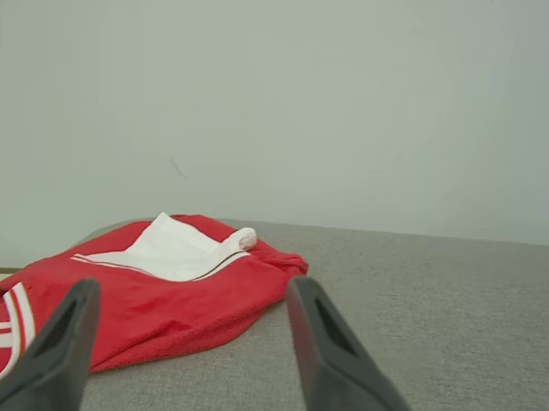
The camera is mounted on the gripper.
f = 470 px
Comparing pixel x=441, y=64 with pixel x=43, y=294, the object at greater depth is pixel x=441, y=64.
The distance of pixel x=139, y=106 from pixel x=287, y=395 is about 51.3cm.
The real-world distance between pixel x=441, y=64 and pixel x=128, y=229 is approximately 41.9cm.
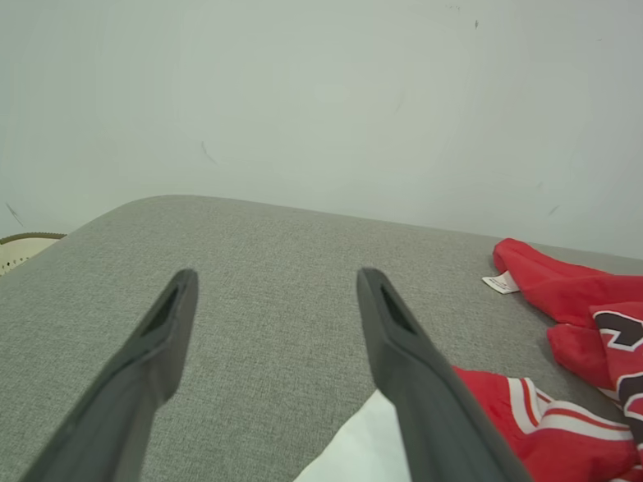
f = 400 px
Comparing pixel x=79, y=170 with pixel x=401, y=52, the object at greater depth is pixel x=79, y=170.
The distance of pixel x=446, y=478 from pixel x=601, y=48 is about 66.1cm.
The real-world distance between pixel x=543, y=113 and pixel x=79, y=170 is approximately 74.6cm.
